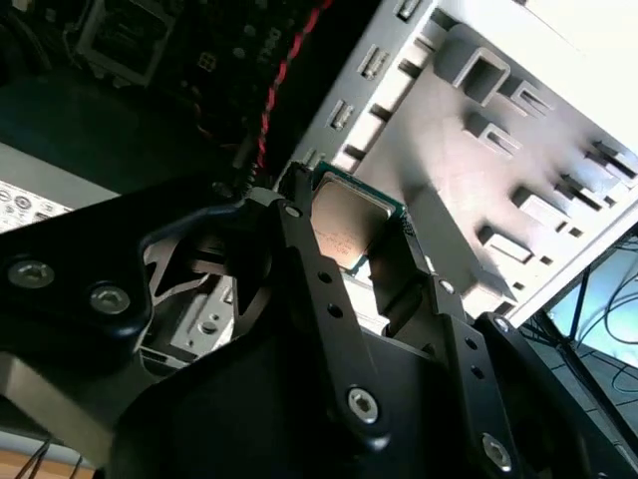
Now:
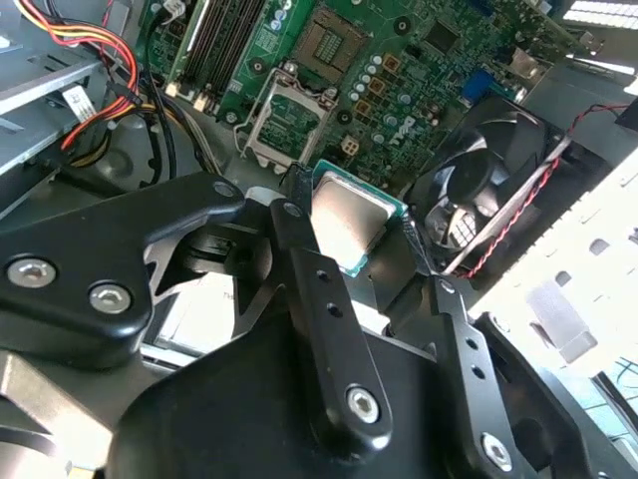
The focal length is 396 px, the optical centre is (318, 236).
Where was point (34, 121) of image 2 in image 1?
out of view
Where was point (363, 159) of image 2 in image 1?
[229, 80]
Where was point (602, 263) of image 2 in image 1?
[531, 219]
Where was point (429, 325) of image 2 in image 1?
on the gripper
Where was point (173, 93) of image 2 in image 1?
out of view
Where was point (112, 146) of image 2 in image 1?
out of view
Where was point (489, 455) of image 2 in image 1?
on the gripper
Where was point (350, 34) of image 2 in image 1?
out of view
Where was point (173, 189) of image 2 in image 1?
on the gripper
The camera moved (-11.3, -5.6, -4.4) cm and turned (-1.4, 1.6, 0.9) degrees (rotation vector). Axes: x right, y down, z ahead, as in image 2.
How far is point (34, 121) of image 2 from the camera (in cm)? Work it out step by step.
Match in image 1: out of view, so can't triangulate
Depth ≈ 26.1 cm
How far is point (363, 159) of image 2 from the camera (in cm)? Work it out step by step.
Match in image 1: (229, 80)
Lens distortion: small
Without the rotation = (229, 80) rotated by (1.4, -1.6, -0.9) degrees = (214, 69)
Parallax in x = 214 - 363 = -149 px
Pixels from centre = 214 - 318 = -104 px
Depth = (focal length * move right - pixels from centre * move ahead) / parallax = (396 * (-11.3) - (-104) * (-4.4)) / (-149) = (-4474.8 - 457.6) / (-149) = -4932.4 / (-149) = 33.1 cm
